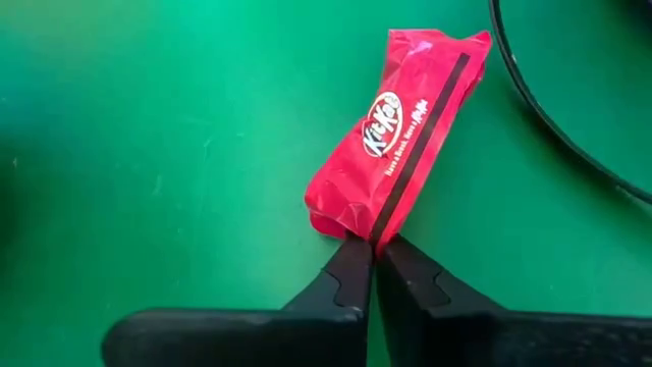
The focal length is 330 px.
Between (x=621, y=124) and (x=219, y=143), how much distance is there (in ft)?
0.48

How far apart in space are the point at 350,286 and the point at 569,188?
0.293 ft

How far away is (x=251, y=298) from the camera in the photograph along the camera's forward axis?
109 mm

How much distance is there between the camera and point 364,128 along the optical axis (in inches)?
3.87

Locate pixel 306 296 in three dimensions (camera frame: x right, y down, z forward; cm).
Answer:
(-0.4, 2.1, 6.3)

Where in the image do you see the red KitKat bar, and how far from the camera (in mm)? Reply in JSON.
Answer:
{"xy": [399, 134], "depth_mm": 94}

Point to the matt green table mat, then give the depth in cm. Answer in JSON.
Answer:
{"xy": [154, 153], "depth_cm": 13.0}

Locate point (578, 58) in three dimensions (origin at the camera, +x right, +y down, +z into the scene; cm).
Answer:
(9.4, -4.8, 12.2)

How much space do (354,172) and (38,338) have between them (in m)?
0.12

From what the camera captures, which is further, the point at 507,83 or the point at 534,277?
the point at 507,83

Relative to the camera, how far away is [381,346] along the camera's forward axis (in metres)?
0.10

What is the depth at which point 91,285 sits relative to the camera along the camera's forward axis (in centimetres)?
11.6

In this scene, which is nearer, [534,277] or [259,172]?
[534,277]

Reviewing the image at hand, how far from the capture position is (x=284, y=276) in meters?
0.11

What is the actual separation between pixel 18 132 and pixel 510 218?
0.651 ft

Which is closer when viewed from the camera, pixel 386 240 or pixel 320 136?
pixel 386 240

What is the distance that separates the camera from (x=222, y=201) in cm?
12.0

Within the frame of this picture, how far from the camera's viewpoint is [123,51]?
0.15 metres

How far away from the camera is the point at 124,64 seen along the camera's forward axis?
14.5cm
